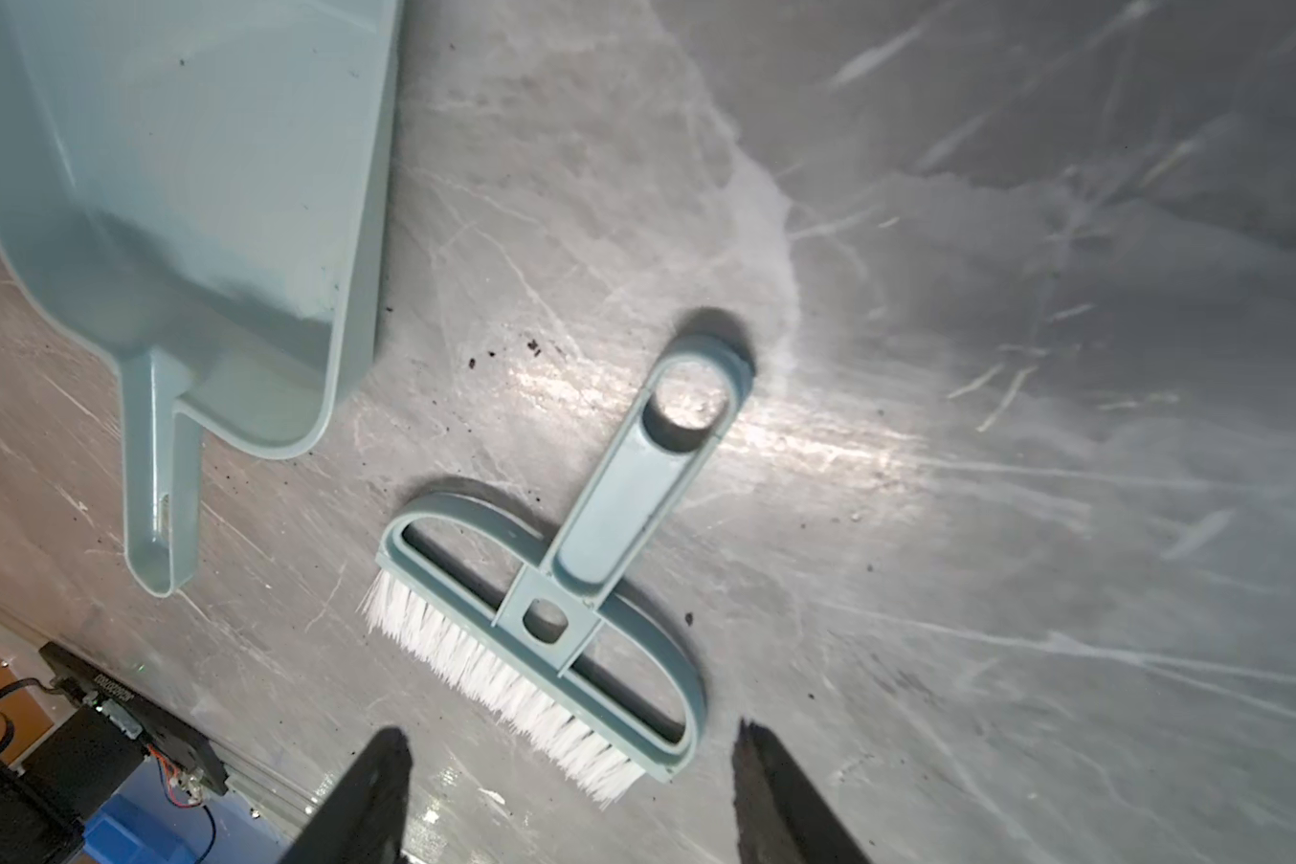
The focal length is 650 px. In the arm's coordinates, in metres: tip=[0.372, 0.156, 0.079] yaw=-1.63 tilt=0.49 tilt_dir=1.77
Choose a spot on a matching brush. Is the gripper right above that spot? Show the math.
Matching brush: pixel (570, 623)
Going straight down, the gripper lands at: (693, 491)
Offset right in the image: about -0.029 m
Offset up in the image: about -0.057 m
Image right, in the arm's axes = (cos(yaw), sin(yaw)) = (cos(-1.63), sin(-1.63)) = (-0.059, -0.998)
Image up, in the arm's axes = (-sin(yaw), cos(yaw)) = (0.998, -0.059)
Move = offset right * image right + offset up * image up = -0.029 * (-0.059, -0.998) + (-0.057) * (0.998, -0.059) = (-0.055, 0.032) m
Goal = tip + move = (0.372, 0.156) + (-0.055, 0.032) = (0.317, 0.188) m
Distance to move = sqrt((-0.055)^2 + 0.032^2) = 0.064 m
Lined up (within 0.02 m)? 0.064 >= 0.02, so no
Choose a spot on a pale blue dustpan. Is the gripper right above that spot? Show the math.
Pale blue dustpan: pixel (173, 87)
Going straight down, the gripper lands at: (693, 491)
Offset right in the image: about -0.134 m
Offset up in the image: about 0.066 m
Image right, in the arm's axes = (cos(yaw), sin(yaw)) = (cos(-1.63), sin(-1.63)) = (-0.059, -0.998)
Image up, in the arm's axes = (-sin(yaw), cos(yaw)) = (0.998, -0.059)
Move = offset right * image right + offset up * image up = -0.134 * (-0.059, -0.998) + 0.066 * (0.998, -0.059) = (0.074, 0.130) m
Goal = tip + move = (0.372, 0.156) + (0.074, 0.130) = (0.446, 0.286) m
Distance to move = sqrt(0.074^2 + 0.130^2) = 0.150 m
Lined up (within 0.02 m)? 0.150 >= 0.02, so no
